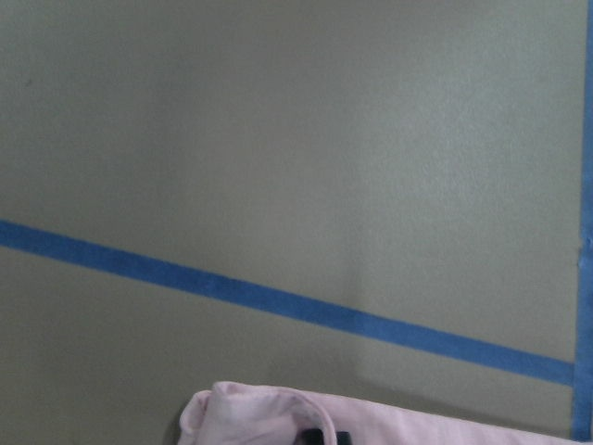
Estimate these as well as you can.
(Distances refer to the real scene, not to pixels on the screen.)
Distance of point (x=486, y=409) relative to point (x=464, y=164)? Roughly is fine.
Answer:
108 millimetres
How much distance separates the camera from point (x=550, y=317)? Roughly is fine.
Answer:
191 millimetres
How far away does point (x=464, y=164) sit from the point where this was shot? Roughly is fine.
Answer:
204 millimetres
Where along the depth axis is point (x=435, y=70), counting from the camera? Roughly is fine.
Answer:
216 millimetres
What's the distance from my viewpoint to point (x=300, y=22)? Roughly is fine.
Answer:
214 millimetres
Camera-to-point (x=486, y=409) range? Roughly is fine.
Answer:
177 millimetres
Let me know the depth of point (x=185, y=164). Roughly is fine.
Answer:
189 millimetres
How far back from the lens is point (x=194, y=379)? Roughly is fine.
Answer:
167 millimetres
